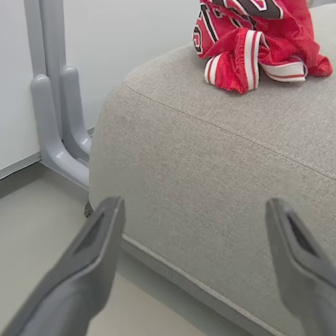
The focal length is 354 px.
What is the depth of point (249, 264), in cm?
41.3
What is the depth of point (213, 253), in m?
0.437
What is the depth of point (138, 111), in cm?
44.4
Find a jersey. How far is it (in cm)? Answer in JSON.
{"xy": [256, 26], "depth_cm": 41.3}
